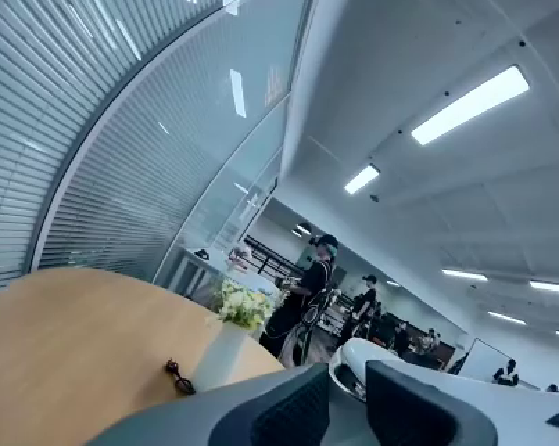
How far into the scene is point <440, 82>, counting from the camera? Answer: About 172 cm.
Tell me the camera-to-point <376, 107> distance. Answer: About 260 cm.
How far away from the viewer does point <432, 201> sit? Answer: About 327 cm.
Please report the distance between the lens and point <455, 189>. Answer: About 266 cm.
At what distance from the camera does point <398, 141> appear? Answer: About 284 cm.
